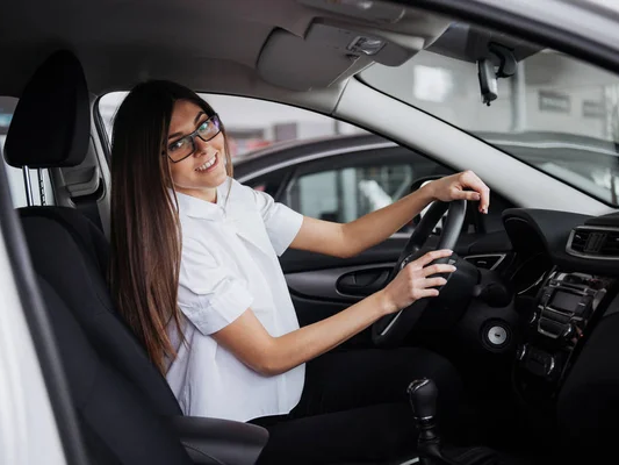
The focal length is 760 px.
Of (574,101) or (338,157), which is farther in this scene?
(574,101)

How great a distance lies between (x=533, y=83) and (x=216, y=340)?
6862 millimetres

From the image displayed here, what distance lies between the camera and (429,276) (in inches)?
62.1

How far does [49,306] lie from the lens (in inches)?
45.7

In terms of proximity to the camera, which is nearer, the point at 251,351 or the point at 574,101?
the point at 251,351

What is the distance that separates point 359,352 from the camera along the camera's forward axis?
2.07 metres

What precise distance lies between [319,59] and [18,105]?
79 cm

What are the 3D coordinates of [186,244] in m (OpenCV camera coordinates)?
(-0.26, 0.03, 1.58)

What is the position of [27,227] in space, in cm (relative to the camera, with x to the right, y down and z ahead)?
(-52, -1, 140)

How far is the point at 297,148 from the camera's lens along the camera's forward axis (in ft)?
13.1

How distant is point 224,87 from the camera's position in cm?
233

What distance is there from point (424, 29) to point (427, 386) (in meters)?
0.76

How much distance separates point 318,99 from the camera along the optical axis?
7.51ft

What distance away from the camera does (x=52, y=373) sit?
0.85 meters

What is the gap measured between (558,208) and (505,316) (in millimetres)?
406

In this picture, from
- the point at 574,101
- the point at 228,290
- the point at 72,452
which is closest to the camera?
the point at 72,452

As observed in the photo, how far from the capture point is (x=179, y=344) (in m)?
1.62

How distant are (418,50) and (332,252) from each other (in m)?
0.64

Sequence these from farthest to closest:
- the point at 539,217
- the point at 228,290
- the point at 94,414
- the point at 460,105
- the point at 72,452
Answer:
the point at 460,105 > the point at 539,217 > the point at 228,290 > the point at 94,414 > the point at 72,452

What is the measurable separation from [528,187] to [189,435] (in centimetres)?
131

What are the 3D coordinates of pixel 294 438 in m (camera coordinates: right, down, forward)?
(-0.03, 0.45, 1.65)

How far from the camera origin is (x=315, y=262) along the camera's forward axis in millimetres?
3010

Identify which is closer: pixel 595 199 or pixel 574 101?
pixel 595 199
